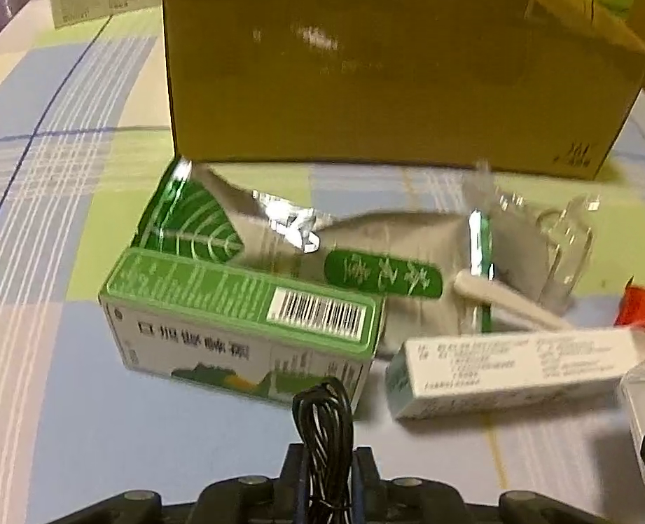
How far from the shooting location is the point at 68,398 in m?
0.236

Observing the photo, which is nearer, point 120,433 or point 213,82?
point 120,433

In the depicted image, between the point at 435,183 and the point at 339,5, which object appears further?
the point at 435,183

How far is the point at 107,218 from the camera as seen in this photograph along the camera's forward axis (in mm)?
326

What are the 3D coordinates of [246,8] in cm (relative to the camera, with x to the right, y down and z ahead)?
(-4.5, -15.3, 28.5)

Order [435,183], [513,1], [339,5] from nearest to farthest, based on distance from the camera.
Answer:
[339,5] → [435,183] → [513,1]

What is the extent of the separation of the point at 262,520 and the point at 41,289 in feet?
0.818

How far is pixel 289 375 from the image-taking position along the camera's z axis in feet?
0.734

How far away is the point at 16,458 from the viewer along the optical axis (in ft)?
0.693

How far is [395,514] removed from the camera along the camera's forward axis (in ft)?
0.301

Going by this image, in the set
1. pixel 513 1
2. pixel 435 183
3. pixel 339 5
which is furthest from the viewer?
pixel 513 1

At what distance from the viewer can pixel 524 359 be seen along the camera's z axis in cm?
22.9

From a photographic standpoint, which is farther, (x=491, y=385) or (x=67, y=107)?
(x=67, y=107)

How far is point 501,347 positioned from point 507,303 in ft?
0.148

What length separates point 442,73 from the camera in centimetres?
33.1

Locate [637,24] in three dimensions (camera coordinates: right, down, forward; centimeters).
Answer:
(62.8, -50.8, 84.5)

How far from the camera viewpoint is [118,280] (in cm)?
21.5

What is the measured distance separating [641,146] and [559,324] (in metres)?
0.343

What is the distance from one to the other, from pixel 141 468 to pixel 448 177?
0.299 metres

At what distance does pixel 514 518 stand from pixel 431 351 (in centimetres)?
14.8

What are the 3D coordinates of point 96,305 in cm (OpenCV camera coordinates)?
(-12.8, 2.2, 27.7)

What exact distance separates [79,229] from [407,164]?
0.244m

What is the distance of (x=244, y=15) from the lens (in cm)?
28.9
